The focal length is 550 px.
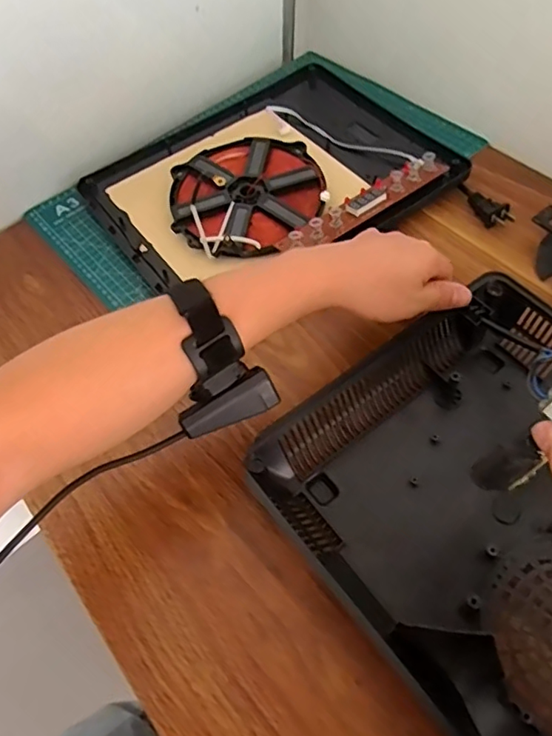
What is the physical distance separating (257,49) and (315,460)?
0.590 metres

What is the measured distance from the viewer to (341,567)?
1.245 ft

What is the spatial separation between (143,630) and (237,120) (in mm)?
565

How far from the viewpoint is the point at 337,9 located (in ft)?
2.354

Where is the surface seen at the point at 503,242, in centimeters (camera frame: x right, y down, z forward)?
(23.1, -12.7, 55.9)

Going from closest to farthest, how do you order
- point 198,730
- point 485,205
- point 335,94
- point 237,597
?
point 198,730
point 237,597
point 485,205
point 335,94

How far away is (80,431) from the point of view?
1.063 ft

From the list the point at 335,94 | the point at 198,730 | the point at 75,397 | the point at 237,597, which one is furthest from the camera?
the point at 335,94

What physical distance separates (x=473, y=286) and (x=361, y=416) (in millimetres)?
145

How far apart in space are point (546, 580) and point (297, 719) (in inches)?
7.26

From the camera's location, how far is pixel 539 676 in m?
0.337

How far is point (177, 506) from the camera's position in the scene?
0.431 m

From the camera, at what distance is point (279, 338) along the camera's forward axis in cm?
49.6

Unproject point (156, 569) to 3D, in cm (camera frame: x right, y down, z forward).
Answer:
(-8.7, 14.7, 40.3)

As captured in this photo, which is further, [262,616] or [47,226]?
[47,226]

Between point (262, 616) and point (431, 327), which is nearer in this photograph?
point (262, 616)

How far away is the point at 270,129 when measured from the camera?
64.7 cm

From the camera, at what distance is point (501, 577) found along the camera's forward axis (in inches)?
14.44

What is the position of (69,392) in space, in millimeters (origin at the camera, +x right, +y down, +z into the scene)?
(-117, 14, 313)

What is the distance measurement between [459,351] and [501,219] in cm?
17.9

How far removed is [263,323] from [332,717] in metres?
0.252

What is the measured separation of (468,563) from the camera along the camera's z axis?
0.374 m

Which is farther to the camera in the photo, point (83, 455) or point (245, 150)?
point (245, 150)
